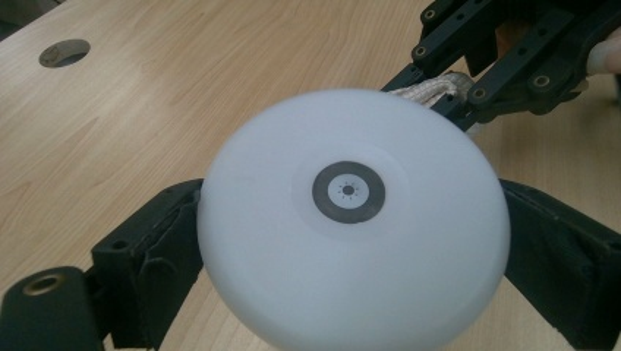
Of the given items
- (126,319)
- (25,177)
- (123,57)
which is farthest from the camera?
(123,57)

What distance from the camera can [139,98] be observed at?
0.928 feet

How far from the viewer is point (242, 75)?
29.6 centimetres

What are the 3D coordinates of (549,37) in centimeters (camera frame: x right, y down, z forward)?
(9.7, -5.6, 12.7)

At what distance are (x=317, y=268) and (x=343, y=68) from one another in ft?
0.861

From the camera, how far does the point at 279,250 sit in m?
0.068

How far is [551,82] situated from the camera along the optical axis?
0.125 m

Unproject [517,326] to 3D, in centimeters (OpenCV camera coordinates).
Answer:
(11.3, 8.3, 17.0)

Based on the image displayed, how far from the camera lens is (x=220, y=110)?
271 mm

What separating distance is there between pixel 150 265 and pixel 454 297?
0.062 m

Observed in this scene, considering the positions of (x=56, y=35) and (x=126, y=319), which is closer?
(x=126, y=319)

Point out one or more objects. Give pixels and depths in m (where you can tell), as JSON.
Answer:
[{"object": "cream cloth", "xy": [431, 88], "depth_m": 0.149}, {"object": "grey ring", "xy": [347, 192]}]

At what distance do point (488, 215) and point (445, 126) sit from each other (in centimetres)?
2.6

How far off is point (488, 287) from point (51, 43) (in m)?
0.446

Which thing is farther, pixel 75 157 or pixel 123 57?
pixel 123 57

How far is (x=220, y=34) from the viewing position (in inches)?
13.21

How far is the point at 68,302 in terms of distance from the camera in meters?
0.052

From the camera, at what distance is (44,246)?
20.6 centimetres
